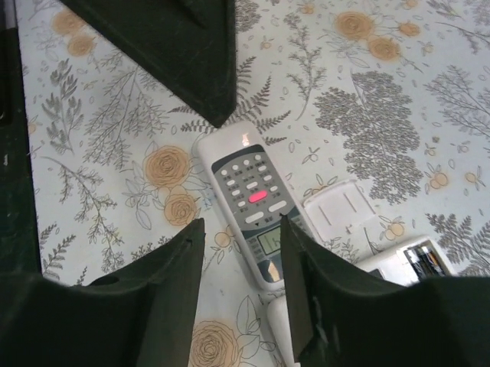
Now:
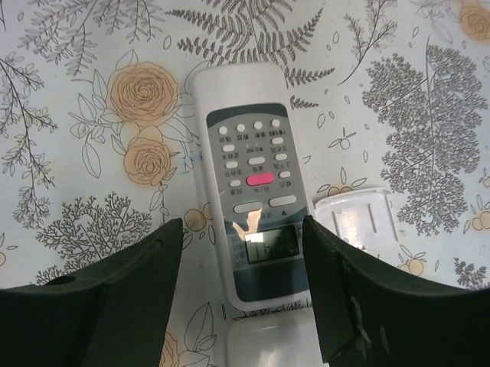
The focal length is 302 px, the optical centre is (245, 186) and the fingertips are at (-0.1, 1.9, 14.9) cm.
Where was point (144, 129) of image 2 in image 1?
[172, 189]
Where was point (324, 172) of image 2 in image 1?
[304, 181]
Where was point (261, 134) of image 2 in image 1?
[250, 167]
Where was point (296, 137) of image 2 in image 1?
[276, 162]
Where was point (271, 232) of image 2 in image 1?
[276, 230]
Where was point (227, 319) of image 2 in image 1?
[264, 304]
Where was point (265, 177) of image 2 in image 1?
[260, 194]
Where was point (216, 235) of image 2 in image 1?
[239, 244]
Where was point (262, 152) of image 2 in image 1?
[254, 179]
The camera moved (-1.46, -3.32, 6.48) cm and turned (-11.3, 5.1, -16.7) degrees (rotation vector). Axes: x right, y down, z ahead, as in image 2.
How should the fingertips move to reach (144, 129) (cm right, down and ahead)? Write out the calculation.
In image 1: (172, 189)
Lens distortion: small
Corrected for the turn = (172, 189) rotated by (11.3, -5.1, 16.7) degrees = (152, 102)
Parallax in y = 102 − 129 = -27 px
Pixels from centre = 102 − 186 = -84 px
Depth = (focal length × move down − pixels from centre × move ahead) / parallax = (302 × (-3.32) − (-84) × 6.48) / (-27) = (-1002.64 − (-544.32)) / (-27) = -458.32 / (-27) = 17.0 cm
Right of the camera = (x − centre x) × depth / focal length = (144 − 245) × 17.0 / 302 = -5.7 cm
Down from the camera = (y − centre y) × depth / focal length = (129 − 186) × 17.0 / 302 = -3.2 cm
From the fingertips = (right, down, depth) − fingertips = (-5.7, -3.2, 17.0) − (-0.1, 1.9, 14.9) = (-5.6, -5.1, 2.1) cm
Is that point where the fingertips would close? no
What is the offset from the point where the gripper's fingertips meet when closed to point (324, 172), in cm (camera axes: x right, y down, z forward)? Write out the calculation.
In image 1: (304, 181)
Lens distortion: small
Corrected for the turn = (304, 181) rotated by (11.3, -5.1, 16.7) degrees = (285, 135)
Parallax in x = 285 − 324 = -39 px
Pixels from centre = 285 − 245 = 40 px
Depth = (focal length × move right − pixels from centre × move ahead) / parallax = (302 × (-1.46) − 40 × 6.48) / (-39) = (-440.92 − 259.2) / (-39) = -700.12 / (-39) = 18.0 cm
Right of the camera = (x − centre x) × depth / focal length = (324 − 245) × 18.0 / 302 = 4.7 cm
Down from the camera = (y − centre y) × depth / focal length = (172 − 186) × 18.0 / 302 = -0.8 cm
From the fingertips = (right, down, depth) − fingertips = (4.7, -0.8, 18.0) − (-0.1, 1.9, 14.9) = (4.8, -2.7, 3.1) cm
Is that point where the fingertips would close? no
